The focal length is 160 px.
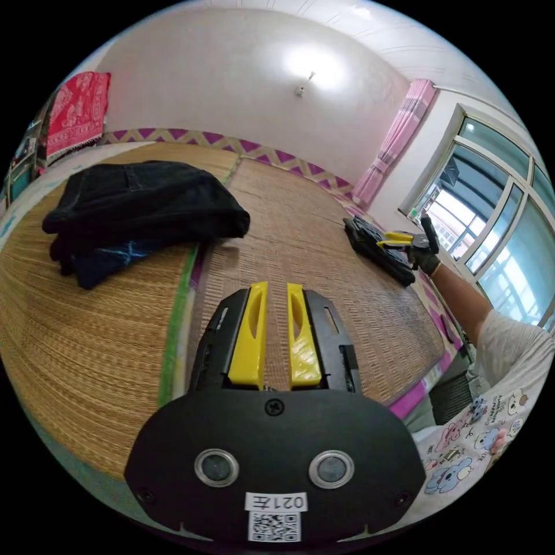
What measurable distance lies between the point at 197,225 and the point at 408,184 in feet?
8.269

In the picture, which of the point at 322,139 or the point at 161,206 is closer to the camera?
the point at 161,206

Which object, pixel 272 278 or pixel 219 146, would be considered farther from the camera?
pixel 219 146

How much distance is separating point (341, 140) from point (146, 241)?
2.629 meters

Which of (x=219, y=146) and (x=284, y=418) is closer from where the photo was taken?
(x=284, y=418)

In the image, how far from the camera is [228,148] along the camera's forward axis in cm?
155.6

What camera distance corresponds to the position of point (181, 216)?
0.320m

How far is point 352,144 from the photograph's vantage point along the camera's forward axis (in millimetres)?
1725

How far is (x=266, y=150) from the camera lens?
1.708m

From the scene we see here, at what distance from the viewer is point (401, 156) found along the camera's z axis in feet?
4.987

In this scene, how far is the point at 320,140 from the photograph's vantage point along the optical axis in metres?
1.693

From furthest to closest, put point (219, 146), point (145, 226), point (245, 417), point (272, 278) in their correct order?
1. point (219, 146)
2. point (272, 278)
3. point (145, 226)
4. point (245, 417)

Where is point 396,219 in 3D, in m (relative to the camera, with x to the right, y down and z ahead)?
(1.542, -0.815, 1.761)

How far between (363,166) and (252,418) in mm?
2983

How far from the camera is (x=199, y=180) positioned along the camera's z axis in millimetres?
374

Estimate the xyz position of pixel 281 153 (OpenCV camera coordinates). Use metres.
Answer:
(0.004, -1.703, 1.787)

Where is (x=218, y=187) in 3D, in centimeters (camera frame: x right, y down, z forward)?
(-18.9, -28.0, 41.7)

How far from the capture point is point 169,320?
251 mm

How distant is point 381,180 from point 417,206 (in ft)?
2.161

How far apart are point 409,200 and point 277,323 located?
8.019ft

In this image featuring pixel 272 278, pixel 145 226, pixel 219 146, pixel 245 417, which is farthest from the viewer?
pixel 219 146

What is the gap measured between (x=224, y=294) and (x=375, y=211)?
99.72 inches

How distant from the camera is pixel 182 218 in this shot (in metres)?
0.324
